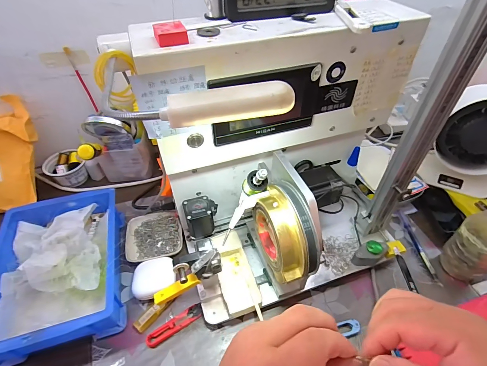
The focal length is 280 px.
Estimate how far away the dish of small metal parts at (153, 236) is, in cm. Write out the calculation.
Opposite edges: (125, 236), (182, 236)
Actual span: about 10.5 cm
Span in pixels = 182 - 125 = 57 px
Distance from the camera = focal length * actual span / span in pixels = 280 * 10.5 / 57 = 51.6 cm
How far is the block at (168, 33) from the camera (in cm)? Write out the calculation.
Opposite edges: (154, 36), (187, 31)
Actual span: about 3.3 cm
Span in pixels = sqrt((187 - 154)^2 + (36 - 31)^2) = 33 px
Distance from the camera = focal length * actual span / span in pixels = 280 * 3.3 / 33 = 28.0 cm
